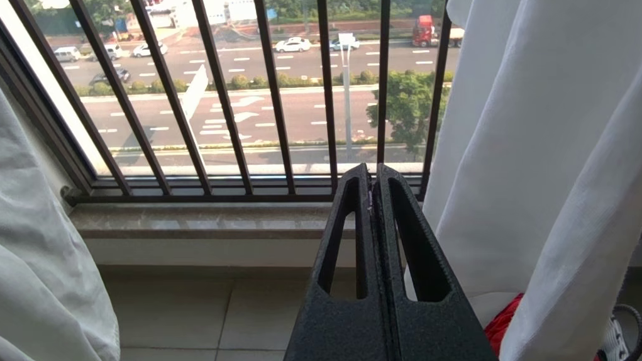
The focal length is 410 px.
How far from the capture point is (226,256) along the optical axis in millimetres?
1057

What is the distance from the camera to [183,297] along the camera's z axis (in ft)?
3.724

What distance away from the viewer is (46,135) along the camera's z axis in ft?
3.139

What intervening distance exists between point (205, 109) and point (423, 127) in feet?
1.604

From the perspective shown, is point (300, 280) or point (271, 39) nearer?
point (271, 39)

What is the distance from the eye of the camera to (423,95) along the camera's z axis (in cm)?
86.4

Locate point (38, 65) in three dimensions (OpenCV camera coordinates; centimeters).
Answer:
(-58.2, -23.8, 87.9)

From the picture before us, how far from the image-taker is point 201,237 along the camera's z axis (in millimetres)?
1003

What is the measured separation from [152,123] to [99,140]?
0.457ft

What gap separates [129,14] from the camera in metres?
0.809

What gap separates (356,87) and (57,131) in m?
0.678

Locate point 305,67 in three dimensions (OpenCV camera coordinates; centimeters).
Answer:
(-2.8, -22.8, 84.4)

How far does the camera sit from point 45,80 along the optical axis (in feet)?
2.961

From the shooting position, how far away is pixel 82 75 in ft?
2.964

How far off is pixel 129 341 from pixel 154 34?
76.0cm

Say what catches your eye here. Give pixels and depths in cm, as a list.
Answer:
- tiled floor [184,327]: 107.8 cm

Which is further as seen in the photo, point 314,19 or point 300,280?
point 300,280
